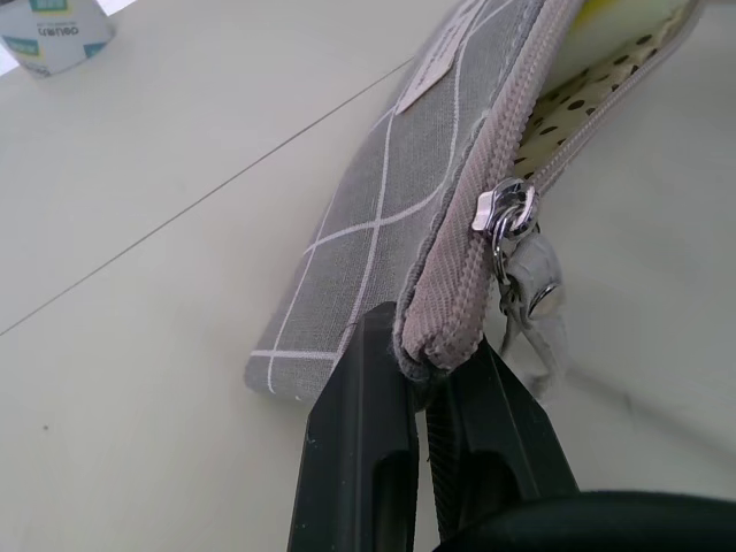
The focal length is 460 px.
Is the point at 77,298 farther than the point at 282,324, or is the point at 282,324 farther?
the point at 77,298

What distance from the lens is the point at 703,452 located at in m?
0.118

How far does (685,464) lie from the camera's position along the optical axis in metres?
0.118

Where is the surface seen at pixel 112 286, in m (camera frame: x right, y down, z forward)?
(-0.129, 0.005, 0.228)

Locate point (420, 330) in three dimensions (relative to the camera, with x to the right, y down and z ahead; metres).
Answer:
(0.008, 0.008, 0.065)

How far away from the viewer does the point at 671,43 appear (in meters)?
0.125

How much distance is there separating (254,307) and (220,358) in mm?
25

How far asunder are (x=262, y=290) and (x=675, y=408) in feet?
0.498

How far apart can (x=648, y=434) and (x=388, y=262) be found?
86 mm

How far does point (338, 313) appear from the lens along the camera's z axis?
133mm

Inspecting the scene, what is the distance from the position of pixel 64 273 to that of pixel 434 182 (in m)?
0.223

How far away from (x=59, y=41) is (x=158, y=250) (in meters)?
0.314

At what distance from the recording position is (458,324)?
0.208 feet

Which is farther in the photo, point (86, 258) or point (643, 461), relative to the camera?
point (86, 258)

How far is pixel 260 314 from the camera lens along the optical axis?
0.609ft

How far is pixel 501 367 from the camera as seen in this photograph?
70 mm

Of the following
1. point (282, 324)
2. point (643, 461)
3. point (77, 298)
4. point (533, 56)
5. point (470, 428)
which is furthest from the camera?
point (77, 298)

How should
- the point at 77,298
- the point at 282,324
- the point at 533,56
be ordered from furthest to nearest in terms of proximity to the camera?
the point at 77,298 → the point at 282,324 → the point at 533,56

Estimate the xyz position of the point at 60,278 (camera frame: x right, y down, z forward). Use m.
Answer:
(-0.167, 0.001, 0.243)

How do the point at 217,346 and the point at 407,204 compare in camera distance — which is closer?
the point at 407,204

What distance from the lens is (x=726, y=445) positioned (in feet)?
0.385

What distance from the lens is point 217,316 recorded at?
19.3cm

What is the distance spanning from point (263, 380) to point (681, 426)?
127 millimetres
